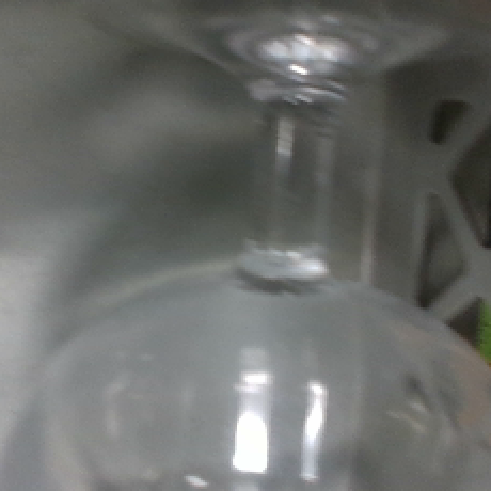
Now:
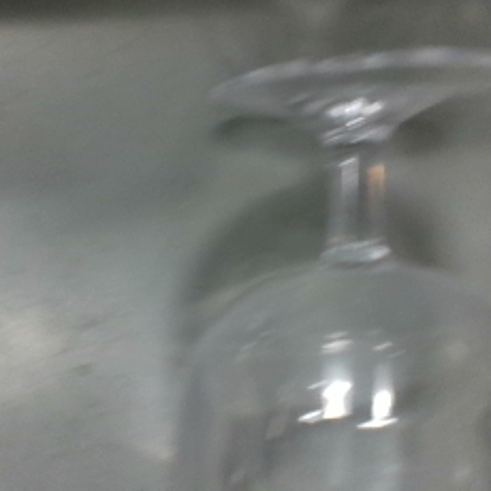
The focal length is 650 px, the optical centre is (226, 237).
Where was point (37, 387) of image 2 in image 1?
out of view
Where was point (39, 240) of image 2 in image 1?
out of view
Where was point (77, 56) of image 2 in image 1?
out of view
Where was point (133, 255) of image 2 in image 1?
out of view
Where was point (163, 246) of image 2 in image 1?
out of view
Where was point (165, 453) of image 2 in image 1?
out of view
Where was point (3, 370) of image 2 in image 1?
out of view
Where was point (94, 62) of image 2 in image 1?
out of view
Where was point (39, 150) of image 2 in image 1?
out of view
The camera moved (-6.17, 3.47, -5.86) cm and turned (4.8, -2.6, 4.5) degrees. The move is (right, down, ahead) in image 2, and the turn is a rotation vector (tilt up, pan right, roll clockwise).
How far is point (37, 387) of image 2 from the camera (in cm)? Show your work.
Same point in image 1: out of view, so can't triangulate
Estimated depth ≈ 17.8 cm
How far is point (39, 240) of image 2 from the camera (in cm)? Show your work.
Same point in image 1: out of view, so can't triangulate
Estimated depth ≈ 17.2 cm
